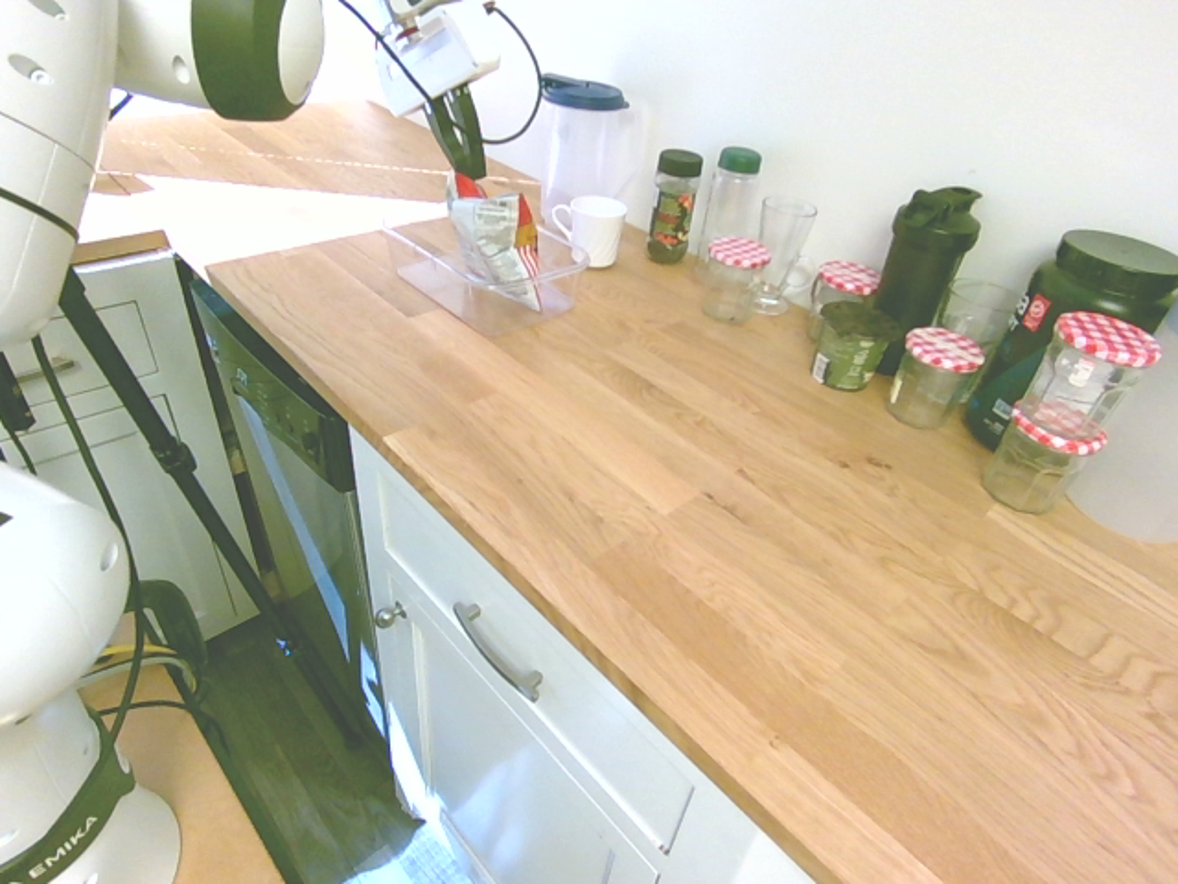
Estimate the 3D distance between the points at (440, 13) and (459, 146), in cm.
14.6
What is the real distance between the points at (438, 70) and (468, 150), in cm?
8.6
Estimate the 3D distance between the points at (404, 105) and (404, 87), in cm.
2.3
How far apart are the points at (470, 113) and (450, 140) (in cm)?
4.3
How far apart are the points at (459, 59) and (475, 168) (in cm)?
12.1
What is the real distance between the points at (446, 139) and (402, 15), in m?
0.134
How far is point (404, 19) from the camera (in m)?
0.776
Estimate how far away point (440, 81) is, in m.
0.802
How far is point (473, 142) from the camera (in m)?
0.842
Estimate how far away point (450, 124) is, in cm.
84.7
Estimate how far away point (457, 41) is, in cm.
75.3
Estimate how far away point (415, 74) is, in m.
0.827
